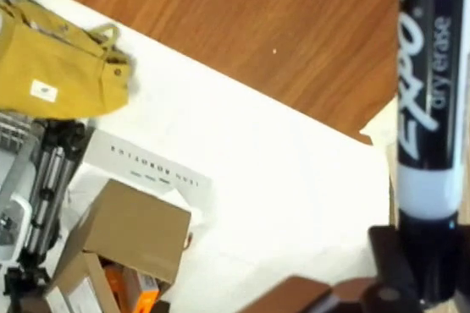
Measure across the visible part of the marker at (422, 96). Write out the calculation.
True size ≈ 1.5 cm
Edges: (397, 96), (468, 98)
Apparent size = √((468 - 397)² + (98 - 96)²) = 71 px
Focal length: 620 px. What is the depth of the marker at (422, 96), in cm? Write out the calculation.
Depth = focal length × true size / apparent size = 620 × 1.5 / 71 = 13.1 cm
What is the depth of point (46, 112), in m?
1.32
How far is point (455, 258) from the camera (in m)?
0.15
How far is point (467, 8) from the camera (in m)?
0.13
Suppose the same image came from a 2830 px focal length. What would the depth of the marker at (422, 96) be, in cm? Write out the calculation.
Depth = focal length × true size / apparent size = 2830 × 1.5 / 71 = 59.8 cm
